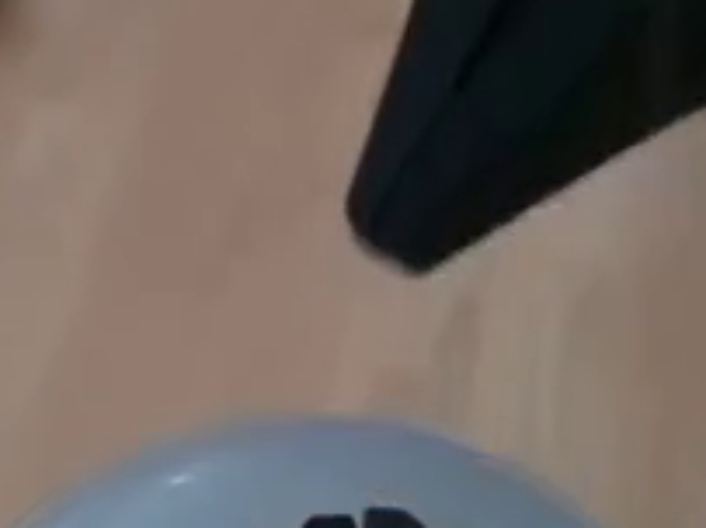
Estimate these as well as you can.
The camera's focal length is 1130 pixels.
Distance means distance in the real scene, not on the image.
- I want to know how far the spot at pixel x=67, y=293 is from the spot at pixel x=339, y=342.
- 90 millimetres
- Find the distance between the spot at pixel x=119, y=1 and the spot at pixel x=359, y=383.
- 199 millimetres
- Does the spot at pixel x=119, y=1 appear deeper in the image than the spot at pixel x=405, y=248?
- Yes
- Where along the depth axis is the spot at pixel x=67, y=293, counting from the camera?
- 358 millimetres
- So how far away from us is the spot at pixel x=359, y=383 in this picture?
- 336 millimetres
